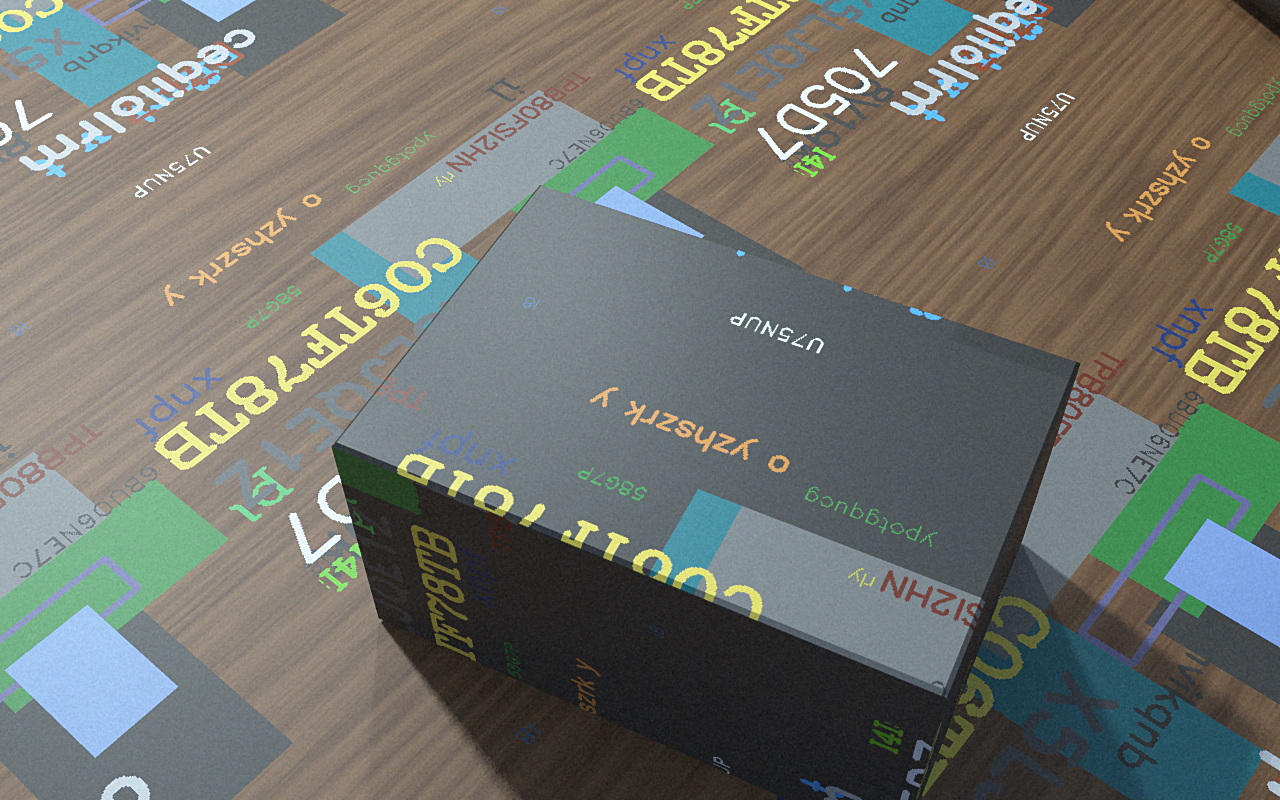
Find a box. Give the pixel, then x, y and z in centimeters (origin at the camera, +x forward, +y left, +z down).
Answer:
(705,496), at (25.6, -1.1, 1.7)

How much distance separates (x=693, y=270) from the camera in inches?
11.49

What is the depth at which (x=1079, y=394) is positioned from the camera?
34.8 cm

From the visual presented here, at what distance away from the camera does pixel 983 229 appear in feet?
1.263

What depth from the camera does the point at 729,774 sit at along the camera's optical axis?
28.7 centimetres

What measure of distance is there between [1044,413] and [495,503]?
0.100m

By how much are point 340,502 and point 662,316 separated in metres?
0.094

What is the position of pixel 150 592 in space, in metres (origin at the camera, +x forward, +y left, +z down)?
(0.315, 0.105, 0.041)

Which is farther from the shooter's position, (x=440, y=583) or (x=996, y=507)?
(x=440, y=583)

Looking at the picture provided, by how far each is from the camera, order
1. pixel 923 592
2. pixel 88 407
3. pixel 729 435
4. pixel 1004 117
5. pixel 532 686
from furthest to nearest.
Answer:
pixel 1004 117 > pixel 88 407 > pixel 532 686 > pixel 729 435 > pixel 923 592

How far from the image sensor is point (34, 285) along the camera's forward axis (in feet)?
1.231

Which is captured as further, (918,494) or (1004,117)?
(1004,117)

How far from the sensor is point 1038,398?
27.0 centimetres

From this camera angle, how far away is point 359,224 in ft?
1.275

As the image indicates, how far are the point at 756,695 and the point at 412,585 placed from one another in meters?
0.074

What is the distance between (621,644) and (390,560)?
2.00 inches

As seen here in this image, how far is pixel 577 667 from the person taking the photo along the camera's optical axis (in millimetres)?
283

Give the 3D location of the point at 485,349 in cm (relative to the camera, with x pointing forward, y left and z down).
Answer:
(27.9, 2.9, -1.0)
